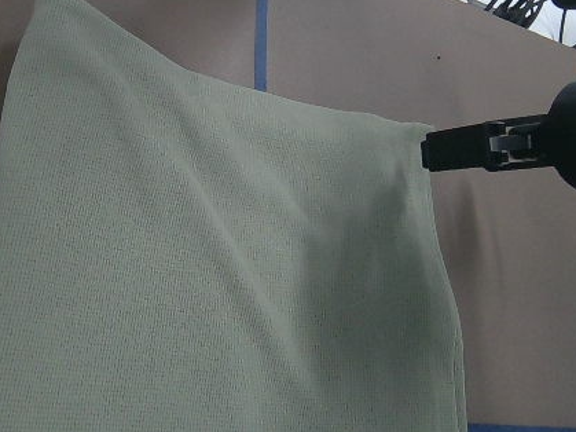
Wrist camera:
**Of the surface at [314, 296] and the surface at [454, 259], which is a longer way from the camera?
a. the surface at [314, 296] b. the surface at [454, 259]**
b.

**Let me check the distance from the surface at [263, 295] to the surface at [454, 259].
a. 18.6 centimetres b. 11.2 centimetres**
a.

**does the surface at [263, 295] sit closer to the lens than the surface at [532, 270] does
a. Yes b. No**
a.

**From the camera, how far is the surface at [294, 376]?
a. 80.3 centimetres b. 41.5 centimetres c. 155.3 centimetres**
b.

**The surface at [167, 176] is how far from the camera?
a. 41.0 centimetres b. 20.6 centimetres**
a.

